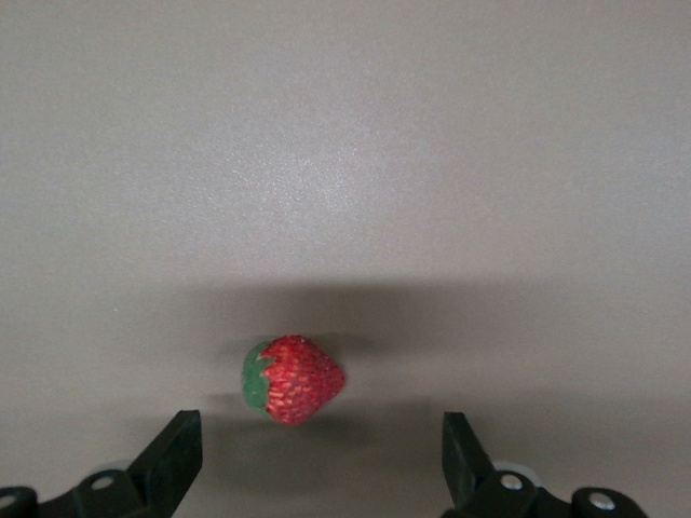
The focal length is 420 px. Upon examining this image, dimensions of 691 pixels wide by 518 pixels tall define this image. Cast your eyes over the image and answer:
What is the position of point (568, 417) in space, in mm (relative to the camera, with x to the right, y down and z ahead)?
(93, 65, 175)

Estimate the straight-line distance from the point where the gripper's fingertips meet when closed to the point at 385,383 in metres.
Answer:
0.03

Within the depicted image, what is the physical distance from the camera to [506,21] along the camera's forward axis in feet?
0.55

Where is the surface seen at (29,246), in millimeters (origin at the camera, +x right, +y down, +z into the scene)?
(-129, -7, 167)

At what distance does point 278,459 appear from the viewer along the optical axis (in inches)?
6.81

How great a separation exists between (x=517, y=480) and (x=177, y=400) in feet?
0.43

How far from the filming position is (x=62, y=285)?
0.17 m

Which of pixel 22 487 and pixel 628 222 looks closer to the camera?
pixel 22 487

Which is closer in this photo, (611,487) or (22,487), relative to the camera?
(22,487)

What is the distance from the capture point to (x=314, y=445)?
17.3 cm

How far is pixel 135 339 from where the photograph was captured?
170 mm

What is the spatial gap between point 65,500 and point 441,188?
15.5cm

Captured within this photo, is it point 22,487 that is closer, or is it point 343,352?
point 22,487

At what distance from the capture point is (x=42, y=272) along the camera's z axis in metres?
0.17

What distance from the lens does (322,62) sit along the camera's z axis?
16.6 centimetres

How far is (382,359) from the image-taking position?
17.2 centimetres

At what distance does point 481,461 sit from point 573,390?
82 millimetres

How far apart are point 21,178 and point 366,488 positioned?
0.619ft

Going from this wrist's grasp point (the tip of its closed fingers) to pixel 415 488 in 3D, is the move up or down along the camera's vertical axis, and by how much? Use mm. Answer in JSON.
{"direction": "down", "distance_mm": 32}

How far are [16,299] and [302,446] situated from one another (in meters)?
0.13

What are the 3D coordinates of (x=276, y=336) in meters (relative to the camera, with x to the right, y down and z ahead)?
(-0.029, 0.030, 0.171)

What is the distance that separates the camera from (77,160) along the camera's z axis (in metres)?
0.17

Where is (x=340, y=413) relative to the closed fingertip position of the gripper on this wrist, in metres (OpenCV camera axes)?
(0.007, 0.000, 0.008)

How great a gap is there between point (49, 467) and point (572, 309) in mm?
227

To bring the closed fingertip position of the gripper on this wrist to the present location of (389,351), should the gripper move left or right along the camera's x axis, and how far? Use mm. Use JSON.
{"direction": "right", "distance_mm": 27}
